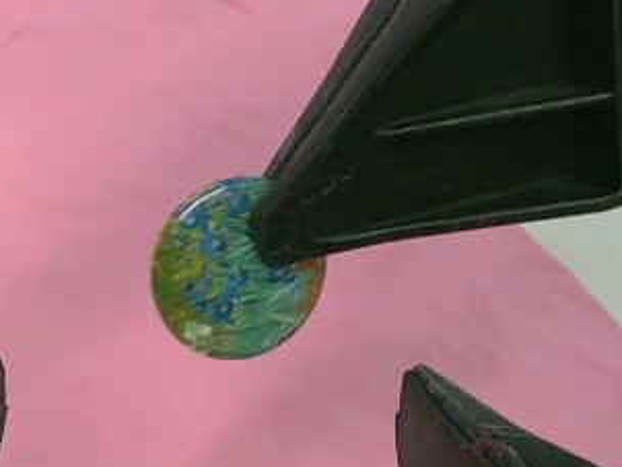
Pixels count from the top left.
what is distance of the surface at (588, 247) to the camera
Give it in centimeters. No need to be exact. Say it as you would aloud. fifty-nine centimetres
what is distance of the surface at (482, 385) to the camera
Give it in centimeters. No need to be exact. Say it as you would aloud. fifty centimetres
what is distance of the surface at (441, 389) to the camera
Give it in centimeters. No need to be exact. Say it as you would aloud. thirteen centimetres
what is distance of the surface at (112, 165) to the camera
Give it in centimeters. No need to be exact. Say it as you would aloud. forty-nine centimetres
